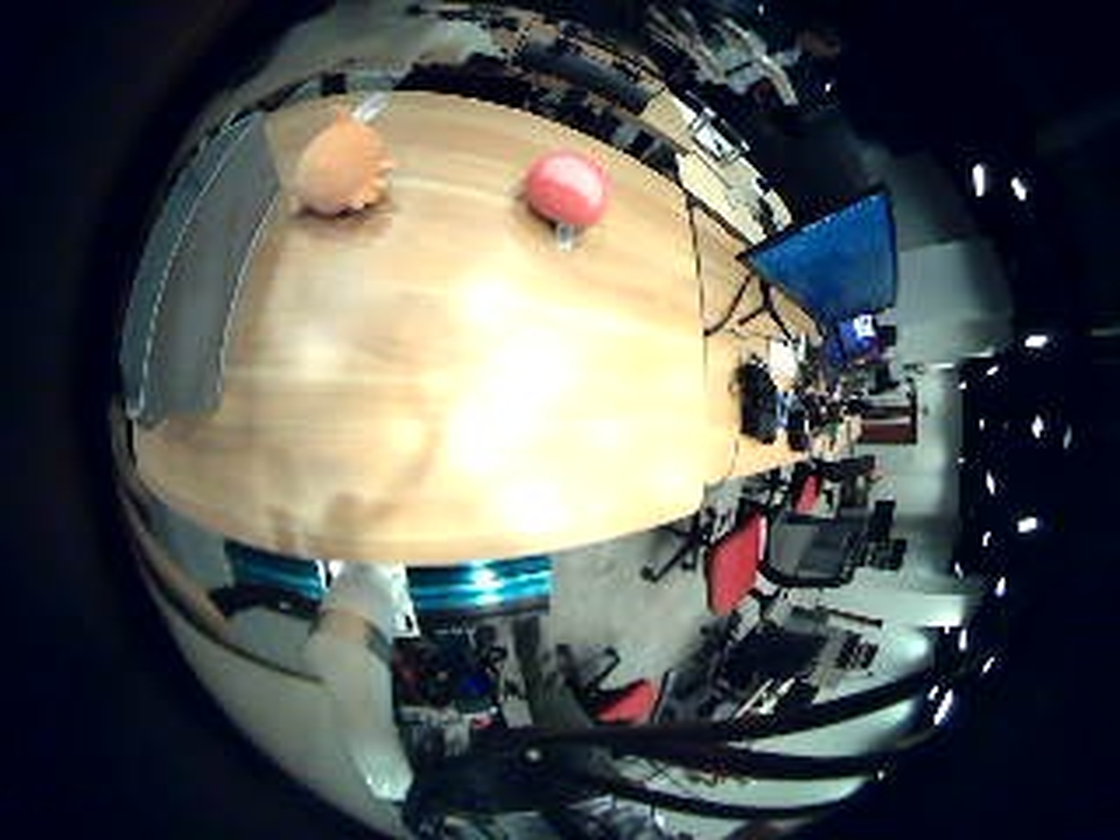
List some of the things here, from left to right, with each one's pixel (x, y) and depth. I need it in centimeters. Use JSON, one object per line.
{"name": "pink ball", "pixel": [568, 187], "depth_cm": 28.5}
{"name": "red chair", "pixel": [733, 561], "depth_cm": 93.2}
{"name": "red chair", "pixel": [810, 491], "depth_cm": 150.2}

